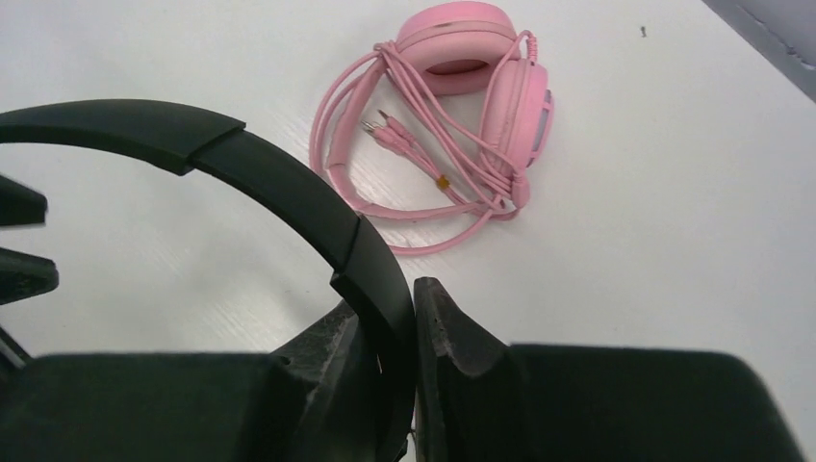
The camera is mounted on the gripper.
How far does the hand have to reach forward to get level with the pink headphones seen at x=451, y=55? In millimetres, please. Around 220 millimetres.
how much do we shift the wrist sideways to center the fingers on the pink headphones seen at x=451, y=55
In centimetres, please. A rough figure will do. 4 centimetres right.
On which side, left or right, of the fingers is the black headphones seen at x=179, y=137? Left.
